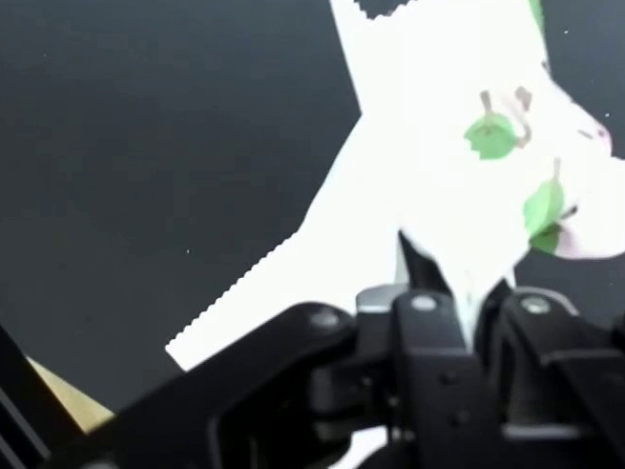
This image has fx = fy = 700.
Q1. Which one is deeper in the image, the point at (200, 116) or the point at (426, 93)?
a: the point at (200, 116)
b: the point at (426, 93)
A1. a

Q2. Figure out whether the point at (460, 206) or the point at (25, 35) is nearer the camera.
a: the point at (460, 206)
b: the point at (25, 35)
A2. a

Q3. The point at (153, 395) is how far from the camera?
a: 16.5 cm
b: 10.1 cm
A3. b

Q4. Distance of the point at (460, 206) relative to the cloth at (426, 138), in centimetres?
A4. 1.8 cm

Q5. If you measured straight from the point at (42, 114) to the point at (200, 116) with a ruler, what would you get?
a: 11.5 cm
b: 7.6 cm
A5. a

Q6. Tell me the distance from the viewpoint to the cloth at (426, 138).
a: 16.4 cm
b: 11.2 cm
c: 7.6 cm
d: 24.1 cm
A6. a

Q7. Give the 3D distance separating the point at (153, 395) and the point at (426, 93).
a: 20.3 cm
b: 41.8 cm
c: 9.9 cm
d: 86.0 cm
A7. c

